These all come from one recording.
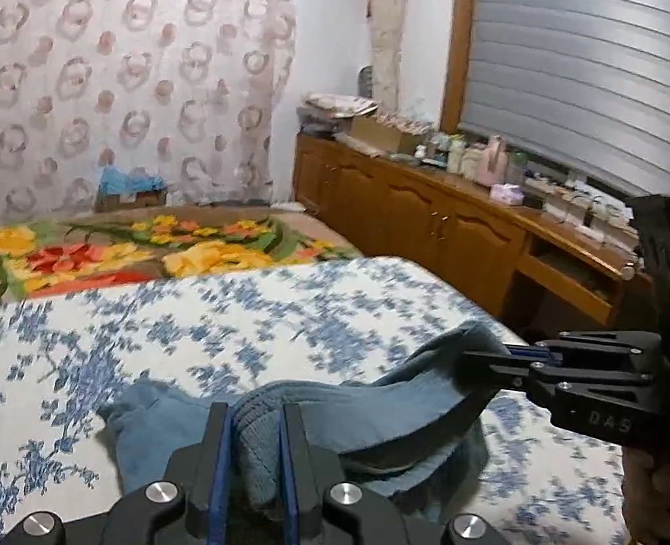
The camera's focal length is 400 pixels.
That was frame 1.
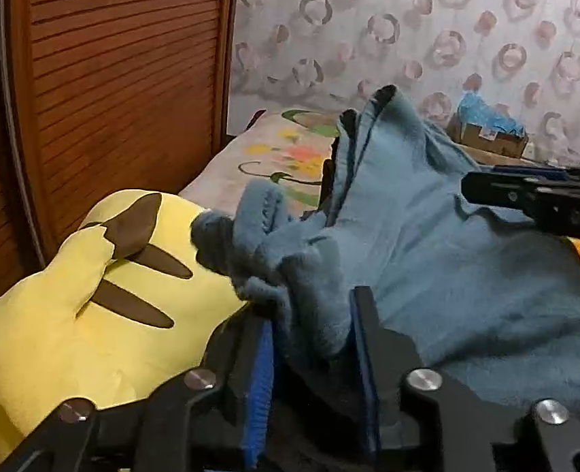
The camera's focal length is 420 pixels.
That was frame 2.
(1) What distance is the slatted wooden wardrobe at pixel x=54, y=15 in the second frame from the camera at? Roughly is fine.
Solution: approximately 443 millimeters
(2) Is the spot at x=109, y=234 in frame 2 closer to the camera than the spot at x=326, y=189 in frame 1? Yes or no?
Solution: yes
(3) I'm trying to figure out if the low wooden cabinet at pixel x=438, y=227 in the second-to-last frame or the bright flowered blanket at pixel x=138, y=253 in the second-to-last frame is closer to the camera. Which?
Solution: the bright flowered blanket
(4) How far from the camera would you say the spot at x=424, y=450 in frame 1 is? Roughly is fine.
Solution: approximately 152 millimeters
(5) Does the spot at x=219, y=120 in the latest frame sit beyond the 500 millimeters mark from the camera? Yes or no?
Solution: yes
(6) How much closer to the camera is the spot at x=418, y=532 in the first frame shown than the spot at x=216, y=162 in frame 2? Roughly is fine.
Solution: 914 millimeters
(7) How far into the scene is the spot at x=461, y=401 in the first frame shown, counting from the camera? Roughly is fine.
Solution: approximately 165 millimeters
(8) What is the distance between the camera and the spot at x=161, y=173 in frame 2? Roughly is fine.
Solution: approximately 938 millimeters
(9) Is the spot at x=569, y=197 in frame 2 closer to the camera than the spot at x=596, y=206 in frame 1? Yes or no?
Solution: yes
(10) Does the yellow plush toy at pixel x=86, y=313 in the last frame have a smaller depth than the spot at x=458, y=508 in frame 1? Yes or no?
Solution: no
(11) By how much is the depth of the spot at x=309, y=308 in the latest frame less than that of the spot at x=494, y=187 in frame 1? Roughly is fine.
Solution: 1486 millimeters
